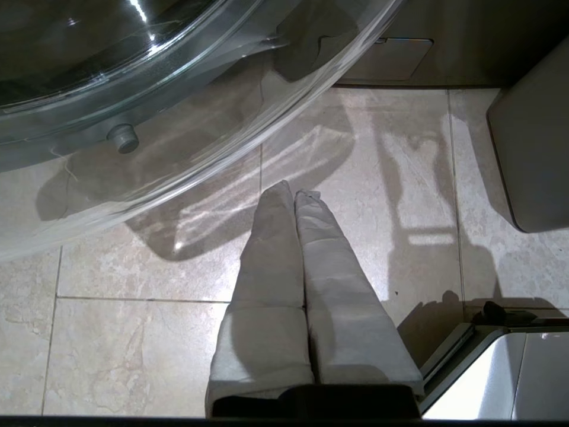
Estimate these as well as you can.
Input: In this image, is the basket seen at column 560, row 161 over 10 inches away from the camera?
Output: Yes.
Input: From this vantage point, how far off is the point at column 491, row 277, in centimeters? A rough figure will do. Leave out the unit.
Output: 65
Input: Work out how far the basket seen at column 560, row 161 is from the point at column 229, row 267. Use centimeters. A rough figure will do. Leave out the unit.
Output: 50
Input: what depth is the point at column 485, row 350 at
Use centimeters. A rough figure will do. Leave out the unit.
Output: 38
